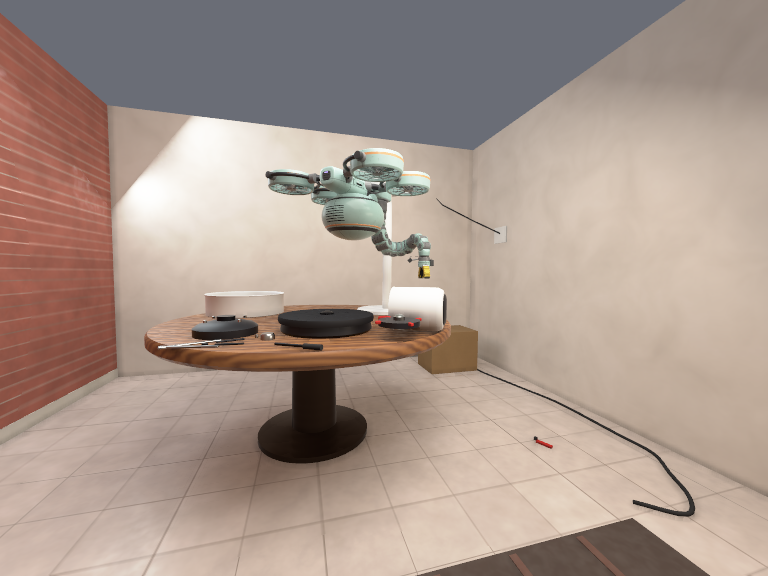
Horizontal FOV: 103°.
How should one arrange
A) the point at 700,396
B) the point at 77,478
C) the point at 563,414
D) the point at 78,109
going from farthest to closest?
the point at 78,109
the point at 563,414
the point at 700,396
the point at 77,478

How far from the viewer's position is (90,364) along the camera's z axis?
2593 millimetres

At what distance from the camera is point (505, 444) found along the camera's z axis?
1.85 metres

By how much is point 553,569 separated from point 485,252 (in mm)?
2944

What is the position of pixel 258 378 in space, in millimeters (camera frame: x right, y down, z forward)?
(-1207, 870, 2966)

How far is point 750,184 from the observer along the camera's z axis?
1.47 metres

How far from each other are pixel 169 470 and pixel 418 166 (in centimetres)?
349.8

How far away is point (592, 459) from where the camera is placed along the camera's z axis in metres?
1.71

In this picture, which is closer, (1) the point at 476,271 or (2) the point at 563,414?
(2) the point at 563,414

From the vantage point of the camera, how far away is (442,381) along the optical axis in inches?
114.84

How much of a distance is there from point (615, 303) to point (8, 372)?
12.749 feet

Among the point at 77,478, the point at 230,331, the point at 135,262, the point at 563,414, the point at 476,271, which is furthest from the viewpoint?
the point at 476,271

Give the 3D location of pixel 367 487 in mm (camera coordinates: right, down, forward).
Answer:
(-79, 953, 1473)

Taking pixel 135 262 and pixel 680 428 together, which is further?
pixel 135 262

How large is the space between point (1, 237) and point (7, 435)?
1.19 meters

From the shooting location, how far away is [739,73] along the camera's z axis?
59.39 inches

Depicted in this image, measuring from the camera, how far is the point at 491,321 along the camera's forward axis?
348.6 cm

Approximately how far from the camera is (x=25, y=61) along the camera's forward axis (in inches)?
78.64

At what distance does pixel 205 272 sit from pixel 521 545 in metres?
3.25

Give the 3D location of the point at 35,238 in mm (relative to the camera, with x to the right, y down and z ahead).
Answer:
(-2331, -331, 2063)

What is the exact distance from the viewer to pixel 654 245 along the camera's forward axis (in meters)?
1.88

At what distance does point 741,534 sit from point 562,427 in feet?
2.85

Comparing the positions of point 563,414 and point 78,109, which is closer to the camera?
point 563,414
